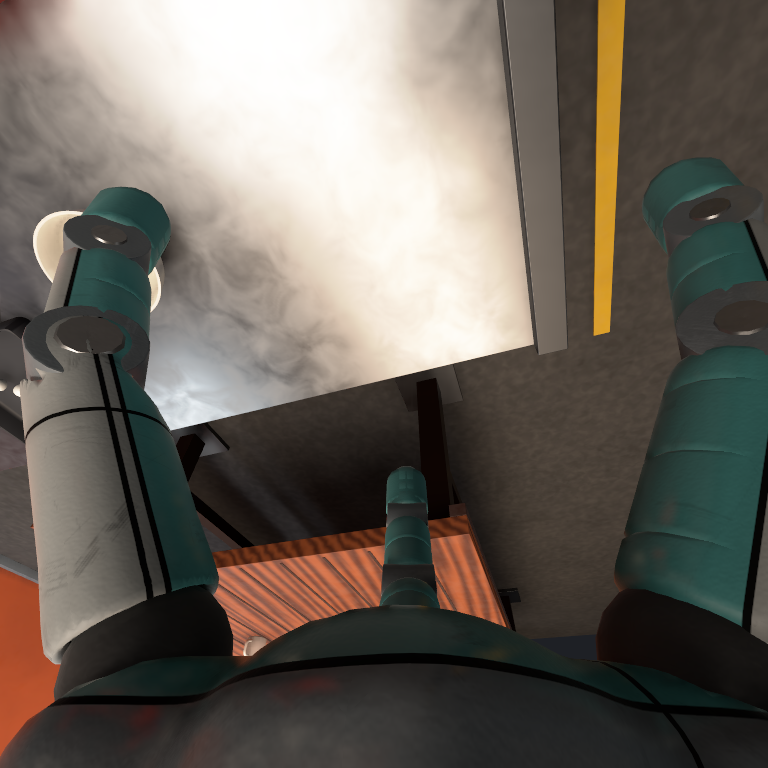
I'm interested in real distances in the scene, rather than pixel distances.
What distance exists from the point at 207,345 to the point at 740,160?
5.096ft

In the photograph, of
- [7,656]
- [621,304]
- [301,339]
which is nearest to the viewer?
[301,339]

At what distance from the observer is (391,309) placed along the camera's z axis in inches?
21.24

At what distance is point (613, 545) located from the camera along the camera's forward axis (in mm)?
2788

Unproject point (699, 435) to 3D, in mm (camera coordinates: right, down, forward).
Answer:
(43, 7, 55)

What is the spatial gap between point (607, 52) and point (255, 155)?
3.591ft

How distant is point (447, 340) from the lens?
57.2cm

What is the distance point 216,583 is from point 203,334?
1.892ft

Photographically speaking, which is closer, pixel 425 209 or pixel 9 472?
pixel 425 209

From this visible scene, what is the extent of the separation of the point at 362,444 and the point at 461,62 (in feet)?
6.078

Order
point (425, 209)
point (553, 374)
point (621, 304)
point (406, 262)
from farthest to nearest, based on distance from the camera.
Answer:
point (553, 374)
point (621, 304)
point (406, 262)
point (425, 209)

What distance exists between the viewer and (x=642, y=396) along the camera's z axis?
1.828m

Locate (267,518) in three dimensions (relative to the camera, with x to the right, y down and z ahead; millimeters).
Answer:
(-767, 885, 2643)

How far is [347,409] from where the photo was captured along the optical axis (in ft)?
6.325

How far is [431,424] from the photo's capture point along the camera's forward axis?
1.560 meters

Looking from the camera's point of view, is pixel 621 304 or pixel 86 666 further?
pixel 621 304

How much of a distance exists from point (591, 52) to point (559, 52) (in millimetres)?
81

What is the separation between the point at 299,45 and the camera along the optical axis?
35.8 centimetres

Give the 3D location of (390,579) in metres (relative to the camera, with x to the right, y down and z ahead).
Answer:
(0.002, 0.064, 0.132)

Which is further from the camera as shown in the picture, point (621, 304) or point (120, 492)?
point (621, 304)

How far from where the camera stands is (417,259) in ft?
1.611

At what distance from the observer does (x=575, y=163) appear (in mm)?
1194

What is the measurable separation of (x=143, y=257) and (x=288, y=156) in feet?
1.283
